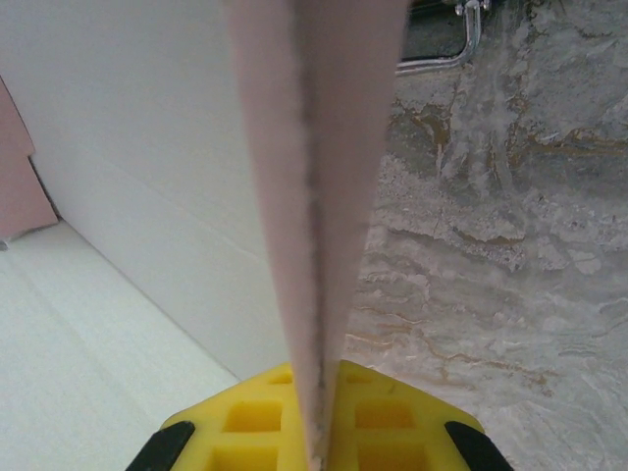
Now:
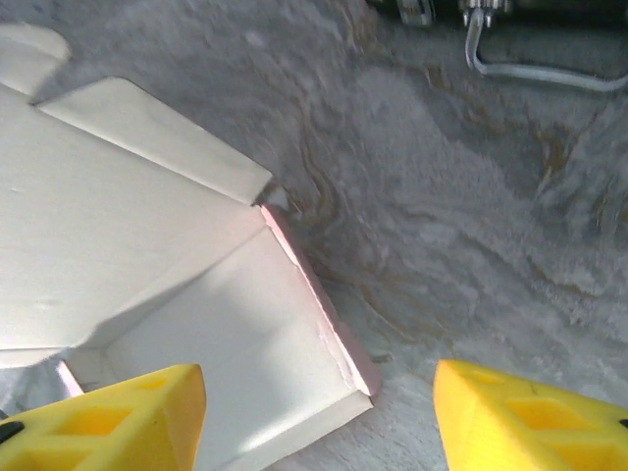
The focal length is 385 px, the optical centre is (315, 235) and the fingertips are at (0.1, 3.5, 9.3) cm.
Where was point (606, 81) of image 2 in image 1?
[452, 58]
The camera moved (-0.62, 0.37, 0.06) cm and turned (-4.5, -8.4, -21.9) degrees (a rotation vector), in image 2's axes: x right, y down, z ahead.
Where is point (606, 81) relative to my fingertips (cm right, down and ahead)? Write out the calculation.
In image 1: (452, 58)
Lens distortion: small, but the point shifts too little to triangulate reliably
Depth ≈ 22.3 cm
Right of the camera ≈ 17.1 cm
Down from the camera ≈ -9.1 cm
Offset = (right, down, depth) - fingertips = (17.1, -9.1, 22.3) - (0.1, 3.5, 9.3) = (17.0, -12.6, 13.0) cm
Would the fingertips close on that exact spot? no
